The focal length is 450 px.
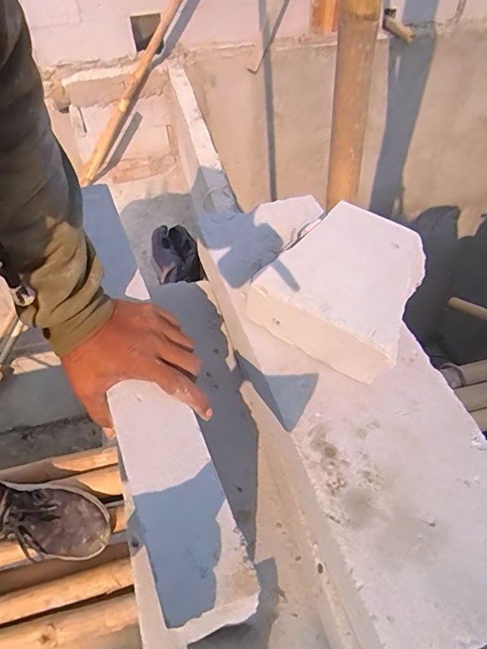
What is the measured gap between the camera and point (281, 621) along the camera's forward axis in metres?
0.501

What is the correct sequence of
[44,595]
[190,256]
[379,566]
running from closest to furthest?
1. [379,566]
2. [44,595]
3. [190,256]

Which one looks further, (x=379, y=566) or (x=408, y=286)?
(x=408, y=286)

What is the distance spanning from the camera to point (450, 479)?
45.6cm

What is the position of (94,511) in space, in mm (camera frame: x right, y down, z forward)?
(-275, 345, 838)

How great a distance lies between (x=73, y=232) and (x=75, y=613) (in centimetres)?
69.8

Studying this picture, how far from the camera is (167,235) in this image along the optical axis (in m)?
2.164

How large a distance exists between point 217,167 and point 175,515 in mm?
1738

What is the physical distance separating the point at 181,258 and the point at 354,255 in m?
1.594

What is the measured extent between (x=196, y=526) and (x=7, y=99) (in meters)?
0.340

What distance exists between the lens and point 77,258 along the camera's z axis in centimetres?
40.1

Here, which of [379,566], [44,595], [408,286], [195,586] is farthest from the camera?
[44,595]

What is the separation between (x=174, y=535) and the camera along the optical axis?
36.8 centimetres

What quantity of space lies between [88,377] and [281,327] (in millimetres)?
222

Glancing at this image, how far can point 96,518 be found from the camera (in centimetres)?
82.9

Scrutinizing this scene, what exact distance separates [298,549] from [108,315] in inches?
13.90

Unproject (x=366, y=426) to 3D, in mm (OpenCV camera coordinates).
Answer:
(133, 109, 488)

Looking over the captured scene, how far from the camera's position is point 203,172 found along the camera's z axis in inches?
73.21

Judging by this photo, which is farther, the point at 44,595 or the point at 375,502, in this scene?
the point at 44,595

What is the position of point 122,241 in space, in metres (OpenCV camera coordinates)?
(-0.158, -0.109, 0.594)

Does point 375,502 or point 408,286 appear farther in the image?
point 408,286

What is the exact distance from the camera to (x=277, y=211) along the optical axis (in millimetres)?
708

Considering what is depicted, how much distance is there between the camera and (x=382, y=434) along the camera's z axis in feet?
1.586
